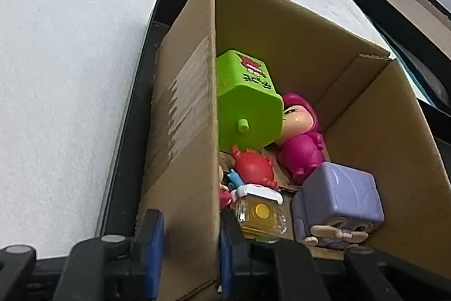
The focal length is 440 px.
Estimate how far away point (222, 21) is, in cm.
27.4
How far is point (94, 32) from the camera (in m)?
0.33
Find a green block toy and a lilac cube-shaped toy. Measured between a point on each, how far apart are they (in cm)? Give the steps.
Green block toy: at (248, 99), depth ≈ 25.8 cm
Lilac cube-shaped toy: at (338, 197), depth ≈ 24.3 cm
Difference in the image plane ≈ 7.7 cm
Depth difference = 25.8 - 24.3 = 1.5 cm
Straight-line distance = √(difference in the image plane² + depth difference²) = √(7.7² + 1.5²) = 7.8 cm
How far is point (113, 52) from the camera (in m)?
0.33
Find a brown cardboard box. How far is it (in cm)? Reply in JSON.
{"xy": [361, 97], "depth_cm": 30.8}
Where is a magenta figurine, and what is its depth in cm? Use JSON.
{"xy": [300, 144], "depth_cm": 28.2}
